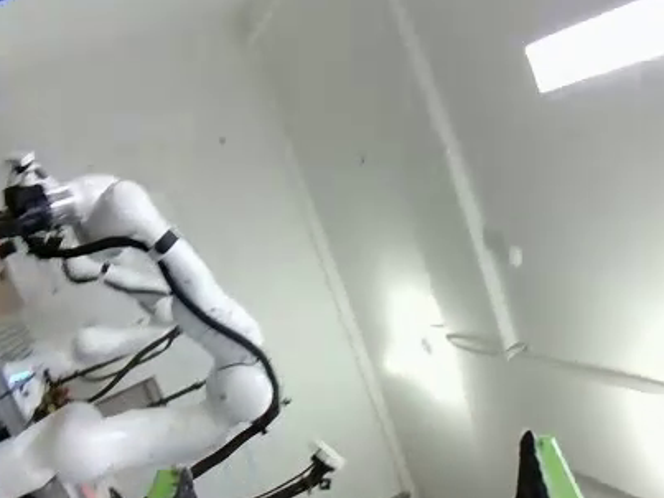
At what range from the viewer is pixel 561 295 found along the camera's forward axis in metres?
2.119

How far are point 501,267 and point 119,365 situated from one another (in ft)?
5.642

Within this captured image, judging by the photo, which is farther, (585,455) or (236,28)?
(236,28)

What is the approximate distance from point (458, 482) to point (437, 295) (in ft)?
4.106

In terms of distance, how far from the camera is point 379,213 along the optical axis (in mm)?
3184

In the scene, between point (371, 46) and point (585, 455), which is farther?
point (371, 46)

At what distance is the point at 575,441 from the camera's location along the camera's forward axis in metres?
2.268

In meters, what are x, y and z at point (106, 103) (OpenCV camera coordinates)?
(-1.412, -0.942, 3.524)

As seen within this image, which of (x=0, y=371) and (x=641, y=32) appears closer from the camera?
(x=641, y=32)

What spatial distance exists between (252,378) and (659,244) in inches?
51.31

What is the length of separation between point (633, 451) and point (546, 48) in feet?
4.797

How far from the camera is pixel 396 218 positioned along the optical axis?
3042mm

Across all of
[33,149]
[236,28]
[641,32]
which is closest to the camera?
[641,32]

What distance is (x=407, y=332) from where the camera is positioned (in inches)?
132.10

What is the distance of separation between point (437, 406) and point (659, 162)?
2.129m

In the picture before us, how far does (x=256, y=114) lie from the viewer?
3841 mm

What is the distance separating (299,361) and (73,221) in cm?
292.3

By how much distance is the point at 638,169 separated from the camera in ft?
5.323

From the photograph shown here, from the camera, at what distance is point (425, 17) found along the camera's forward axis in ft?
7.456

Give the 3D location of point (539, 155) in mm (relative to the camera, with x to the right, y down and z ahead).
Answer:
(722, -335, 1992)

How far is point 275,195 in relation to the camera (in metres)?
3.848

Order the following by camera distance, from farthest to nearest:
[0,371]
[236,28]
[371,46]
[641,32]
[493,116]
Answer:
[236,28]
[371,46]
[493,116]
[0,371]
[641,32]

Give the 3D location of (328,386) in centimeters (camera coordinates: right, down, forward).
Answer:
(-2.1, 91.1, 389.4)
